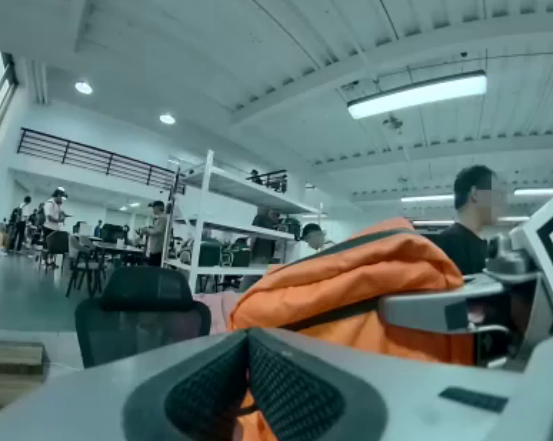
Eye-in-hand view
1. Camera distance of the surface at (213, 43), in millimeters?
About 1437 millimeters from the camera.
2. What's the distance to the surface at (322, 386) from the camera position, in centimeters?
Looks like 6.4 centimeters.
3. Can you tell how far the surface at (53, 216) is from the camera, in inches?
It's 102.8 inches away.
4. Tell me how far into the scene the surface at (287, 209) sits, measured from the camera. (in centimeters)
293.0 centimeters.
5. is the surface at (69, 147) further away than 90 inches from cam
Yes.
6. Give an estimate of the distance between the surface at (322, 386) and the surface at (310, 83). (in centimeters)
Straight line: 216.4 centimeters.
